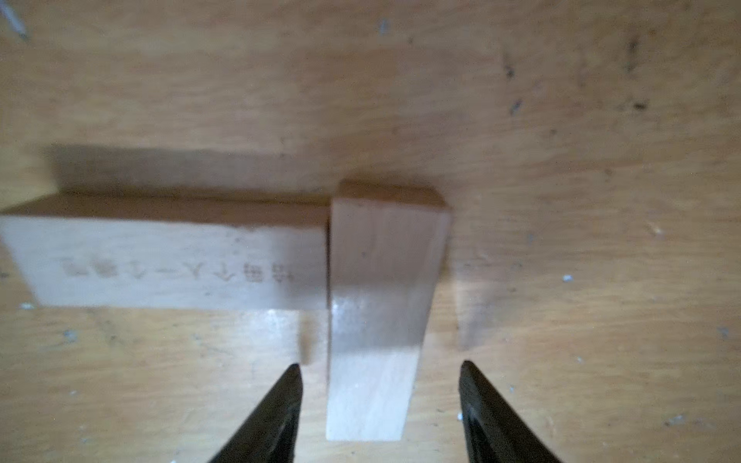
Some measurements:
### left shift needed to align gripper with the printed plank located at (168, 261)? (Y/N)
Y

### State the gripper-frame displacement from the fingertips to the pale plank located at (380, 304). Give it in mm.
right 1 mm, up 39 mm and back 7 mm

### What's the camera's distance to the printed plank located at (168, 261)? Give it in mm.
64 mm

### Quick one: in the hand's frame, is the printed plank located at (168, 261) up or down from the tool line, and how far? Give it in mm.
up 53 mm

